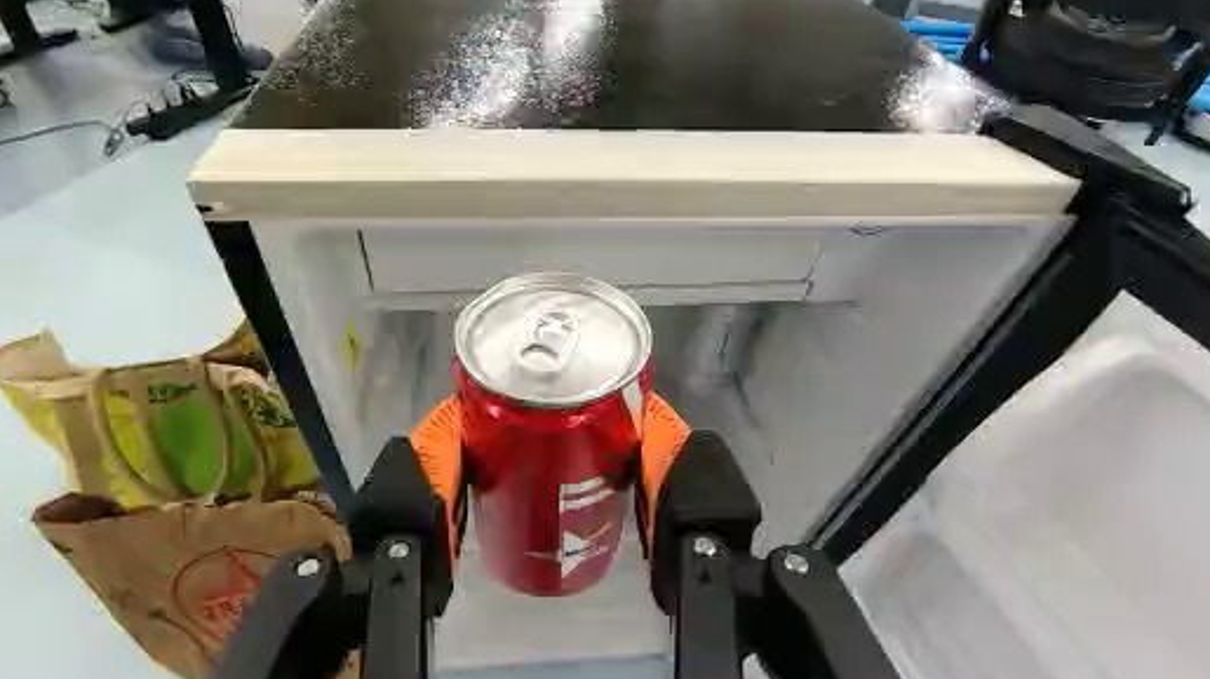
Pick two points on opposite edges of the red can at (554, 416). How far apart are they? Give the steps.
True span ≈ 12.1 cm
Endpoints: (554, 273), (554, 595)
Span in pixels = 595 − 273 = 322 px
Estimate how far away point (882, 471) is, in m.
0.423
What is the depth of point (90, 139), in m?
1.846
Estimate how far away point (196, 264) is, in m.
1.415
